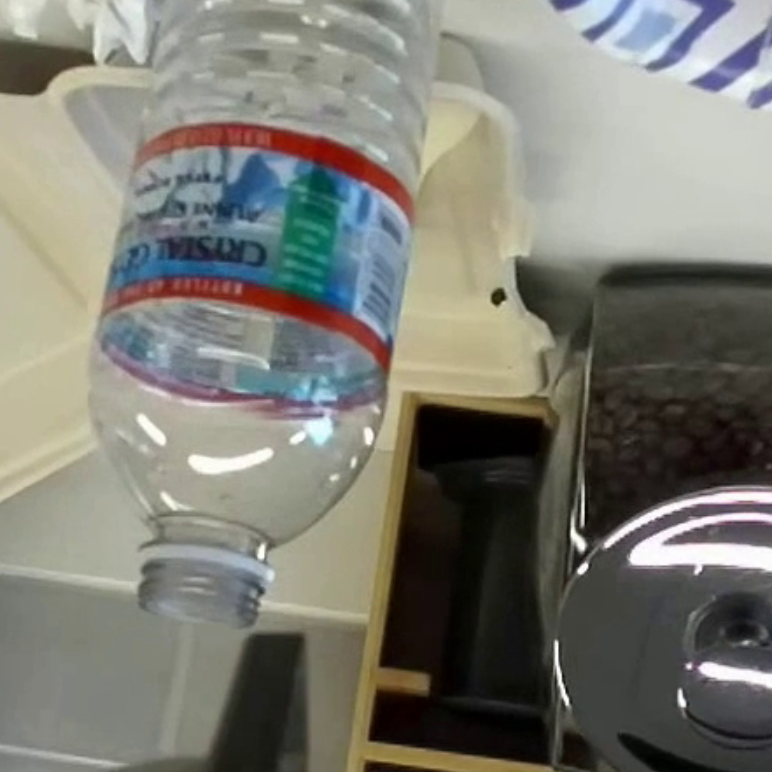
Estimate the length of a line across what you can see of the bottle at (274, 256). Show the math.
Actual size ≈ 6.1 cm
Edges: (121, 229), (407, 280)
Size in the image = √((407 - 121)² + (280 - 229)²) = 291 px
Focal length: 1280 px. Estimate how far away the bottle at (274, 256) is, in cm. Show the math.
Distance from the camera = focal length × actual size / size in the image = 1280 × 6.1 / 291 = 26.8 cm
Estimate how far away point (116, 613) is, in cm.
74.1
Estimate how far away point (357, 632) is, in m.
0.735
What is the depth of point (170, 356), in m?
0.254
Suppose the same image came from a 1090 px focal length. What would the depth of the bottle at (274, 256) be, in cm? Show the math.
Distance from the camera = focal length × actual size / size in the image = 1090 × 6.1 / 291 = 22.8 cm
